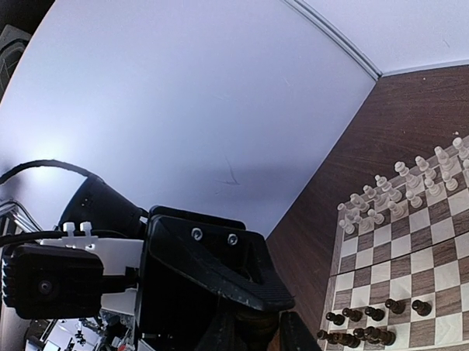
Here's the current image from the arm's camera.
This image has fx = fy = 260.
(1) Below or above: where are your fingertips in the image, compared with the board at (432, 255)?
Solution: below
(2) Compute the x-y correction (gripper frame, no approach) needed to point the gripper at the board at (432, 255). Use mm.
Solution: right by 207 mm, then down by 89 mm
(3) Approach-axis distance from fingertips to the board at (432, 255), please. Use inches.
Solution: 5.2 in
